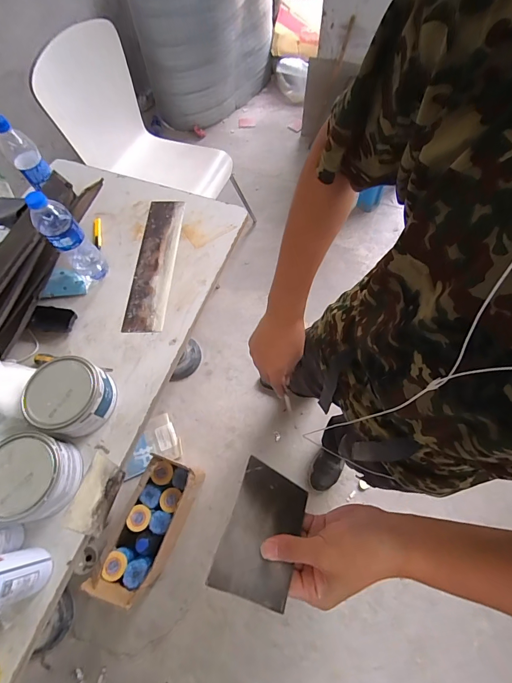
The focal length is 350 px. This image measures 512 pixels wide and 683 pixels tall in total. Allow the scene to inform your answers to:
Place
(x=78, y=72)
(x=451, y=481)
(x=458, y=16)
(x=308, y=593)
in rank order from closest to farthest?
(x=458, y=16), (x=308, y=593), (x=451, y=481), (x=78, y=72)

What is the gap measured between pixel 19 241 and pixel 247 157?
145.6cm

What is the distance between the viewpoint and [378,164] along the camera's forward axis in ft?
1.144

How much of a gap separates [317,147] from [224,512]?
3.915 feet

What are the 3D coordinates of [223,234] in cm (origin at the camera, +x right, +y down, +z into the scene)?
(-7.7, -26.1, 84.0)

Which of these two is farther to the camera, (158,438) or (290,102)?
(290,102)

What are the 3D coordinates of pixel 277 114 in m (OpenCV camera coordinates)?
(0.136, -1.373, 2.042)

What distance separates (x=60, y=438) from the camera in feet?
2.130

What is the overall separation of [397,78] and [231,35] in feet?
6.890

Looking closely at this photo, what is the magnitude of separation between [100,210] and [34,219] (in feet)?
0.822

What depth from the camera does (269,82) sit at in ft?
7.043

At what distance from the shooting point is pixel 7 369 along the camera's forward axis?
660 mm

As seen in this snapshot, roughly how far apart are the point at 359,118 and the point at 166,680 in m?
1.477

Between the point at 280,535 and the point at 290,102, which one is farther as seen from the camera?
the point at 290,102

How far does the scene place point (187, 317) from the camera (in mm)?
758

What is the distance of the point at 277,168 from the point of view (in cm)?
189.2

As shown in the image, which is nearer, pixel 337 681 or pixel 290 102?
pixel 337 681

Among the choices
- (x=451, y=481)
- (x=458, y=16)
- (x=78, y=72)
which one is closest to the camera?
(x=458, y=16)

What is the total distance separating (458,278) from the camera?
0.274m

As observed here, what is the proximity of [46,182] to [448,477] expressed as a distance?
0.987m

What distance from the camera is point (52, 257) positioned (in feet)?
2.375

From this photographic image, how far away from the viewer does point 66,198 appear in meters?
0.803

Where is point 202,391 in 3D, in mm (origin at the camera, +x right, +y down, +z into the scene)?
(-209, 195, 1410)
